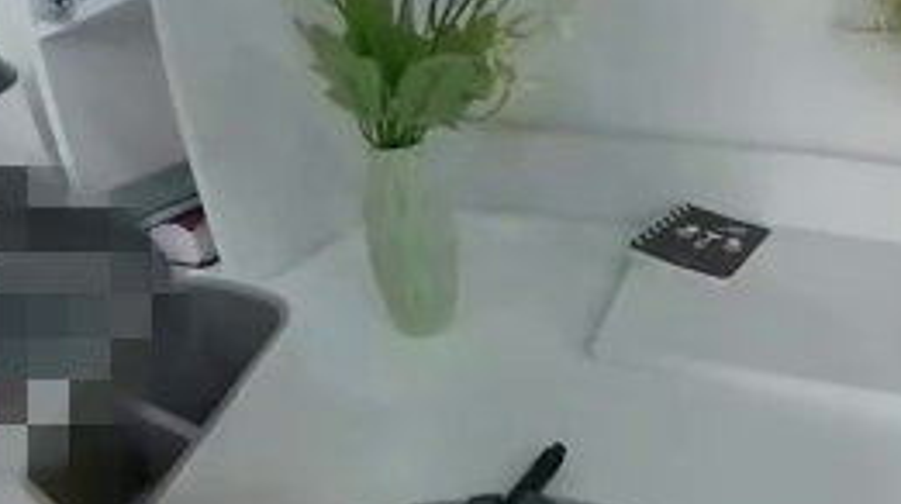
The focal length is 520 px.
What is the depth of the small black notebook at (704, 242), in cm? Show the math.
True size ≈ 8.5 cm
Edges: (646, 225), (751, 257)
Size in pixels = sqrt((751 - 646)^2 + (257 - 225)^2) = 110 px
Depth = focal length * true size / size in pixels = 520 * 8.5 / 110 = 40.2 cm
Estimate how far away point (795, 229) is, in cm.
40.7
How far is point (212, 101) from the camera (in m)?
0.357
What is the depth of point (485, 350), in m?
0.327
